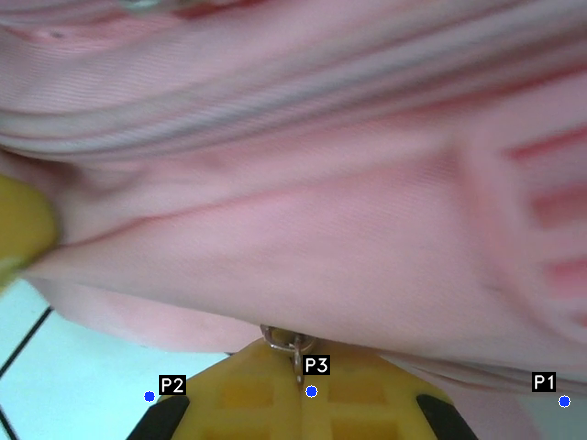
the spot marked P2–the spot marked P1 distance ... 14 centimeters
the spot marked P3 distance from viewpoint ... 7 centimeters
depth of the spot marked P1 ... 11 centimeters
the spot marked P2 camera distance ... 14 centimeters
